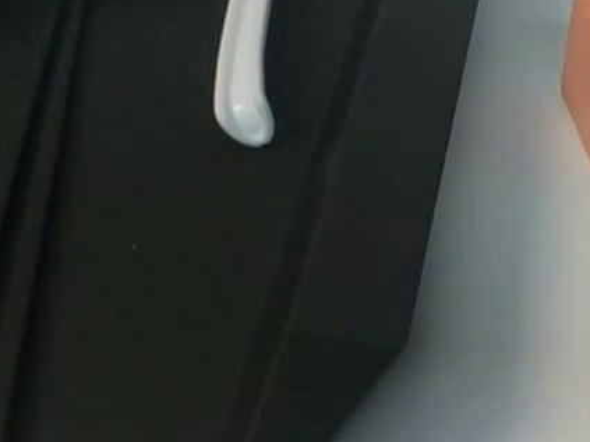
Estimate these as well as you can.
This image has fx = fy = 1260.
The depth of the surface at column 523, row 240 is 30.3 centimeters.
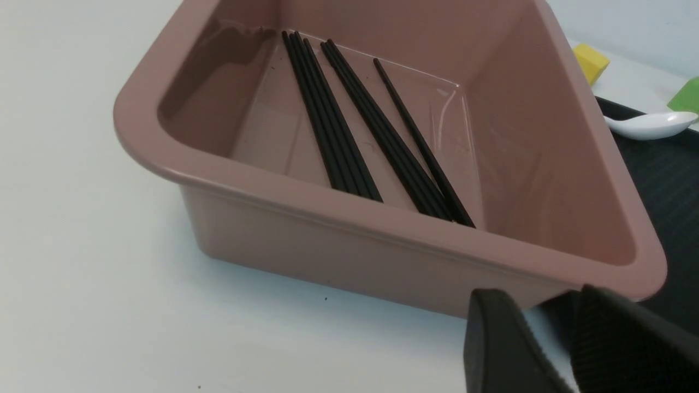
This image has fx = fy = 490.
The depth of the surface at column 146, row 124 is 16.7 centimeters.
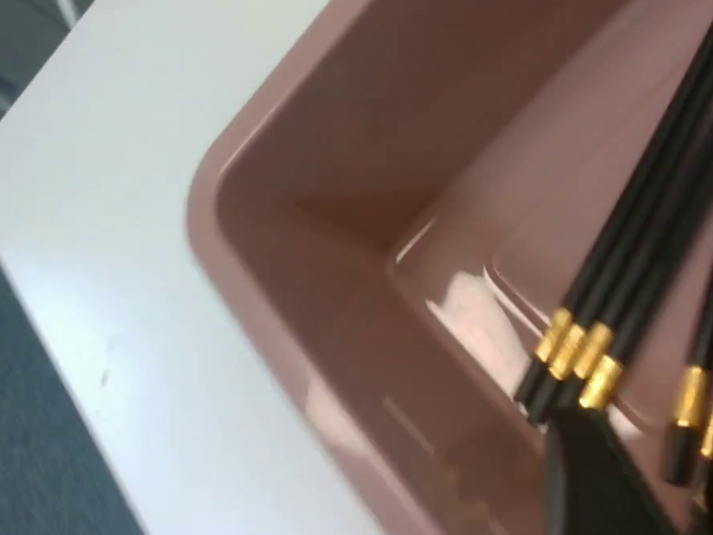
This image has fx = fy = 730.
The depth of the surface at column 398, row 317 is 29.4 centimeters.
